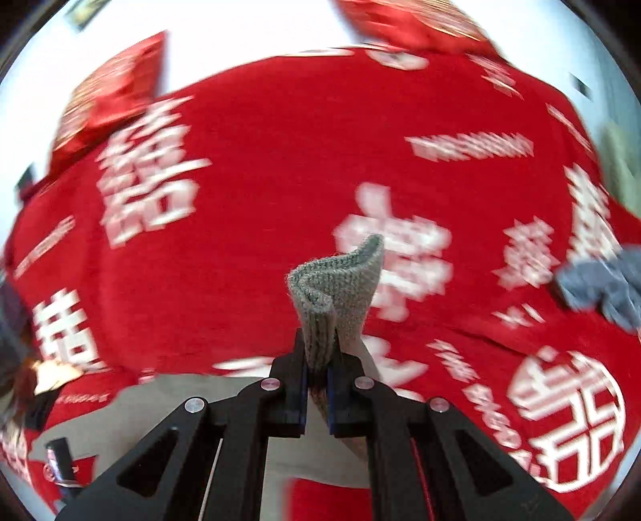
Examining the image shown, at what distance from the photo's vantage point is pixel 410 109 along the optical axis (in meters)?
0.34

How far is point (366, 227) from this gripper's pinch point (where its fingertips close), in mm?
264

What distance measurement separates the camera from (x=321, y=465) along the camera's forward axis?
25.0cm

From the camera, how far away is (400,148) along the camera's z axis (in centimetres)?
34.6

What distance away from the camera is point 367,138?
0.34 m

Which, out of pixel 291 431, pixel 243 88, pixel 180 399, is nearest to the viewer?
pixel 291 431

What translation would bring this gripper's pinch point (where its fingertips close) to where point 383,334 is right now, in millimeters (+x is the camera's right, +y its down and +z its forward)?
(125, 76, 300)

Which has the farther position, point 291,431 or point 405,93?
point 405,93

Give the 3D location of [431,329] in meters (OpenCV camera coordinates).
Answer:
(0.229, 0.112, 0.435)

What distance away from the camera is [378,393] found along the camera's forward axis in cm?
7.5

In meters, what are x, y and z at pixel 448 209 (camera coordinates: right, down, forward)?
(0.227, -0.107, 0.367)

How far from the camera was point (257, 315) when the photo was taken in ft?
1.24

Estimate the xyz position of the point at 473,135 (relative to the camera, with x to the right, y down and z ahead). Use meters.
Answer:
(0.303, -0.261, 0.345)

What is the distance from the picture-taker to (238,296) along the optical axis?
368mm

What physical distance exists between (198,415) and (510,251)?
552mm

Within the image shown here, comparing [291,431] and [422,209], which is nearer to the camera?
[291,431]

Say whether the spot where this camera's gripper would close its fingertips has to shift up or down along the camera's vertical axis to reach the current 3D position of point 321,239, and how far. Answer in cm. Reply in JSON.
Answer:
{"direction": "up", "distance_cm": 8.5}

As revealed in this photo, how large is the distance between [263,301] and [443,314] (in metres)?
0.33

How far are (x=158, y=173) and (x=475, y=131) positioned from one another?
0.59 metres

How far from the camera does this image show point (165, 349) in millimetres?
394

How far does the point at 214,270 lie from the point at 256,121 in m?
0.25

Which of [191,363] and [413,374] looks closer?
[413,374]

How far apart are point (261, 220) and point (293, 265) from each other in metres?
0.08

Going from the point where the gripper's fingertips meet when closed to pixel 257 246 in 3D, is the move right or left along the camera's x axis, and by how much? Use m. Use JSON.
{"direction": "left", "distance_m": 0.086}

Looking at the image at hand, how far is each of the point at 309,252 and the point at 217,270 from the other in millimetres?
143

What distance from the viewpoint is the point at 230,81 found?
0.32 meters

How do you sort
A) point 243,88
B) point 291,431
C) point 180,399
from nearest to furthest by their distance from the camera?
1. point 291,431
2. point 243,88
3. point 180,399
